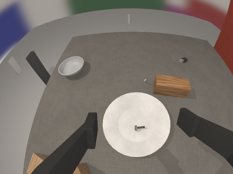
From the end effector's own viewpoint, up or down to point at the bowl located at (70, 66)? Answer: up
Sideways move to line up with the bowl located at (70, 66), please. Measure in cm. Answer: 17 left
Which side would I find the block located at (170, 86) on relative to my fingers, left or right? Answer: right
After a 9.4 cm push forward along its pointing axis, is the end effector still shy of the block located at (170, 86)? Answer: yes
